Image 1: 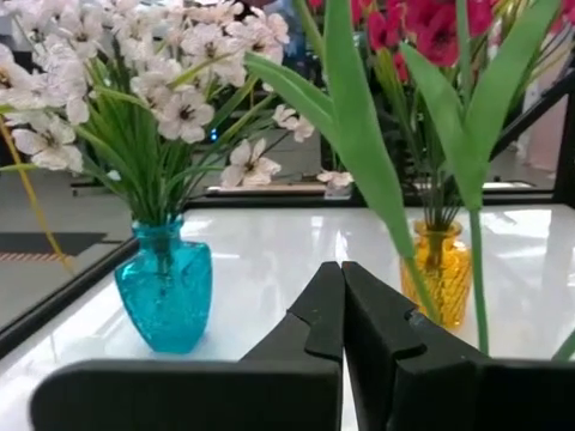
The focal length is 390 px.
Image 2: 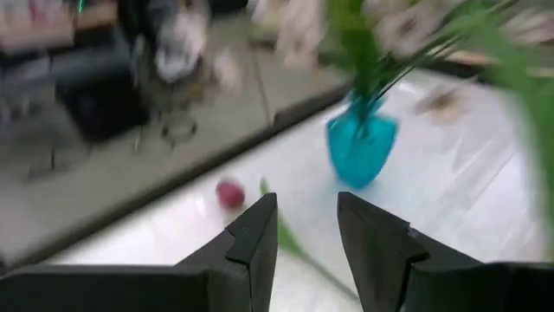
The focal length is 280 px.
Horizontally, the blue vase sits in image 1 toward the left.
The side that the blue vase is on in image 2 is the right.
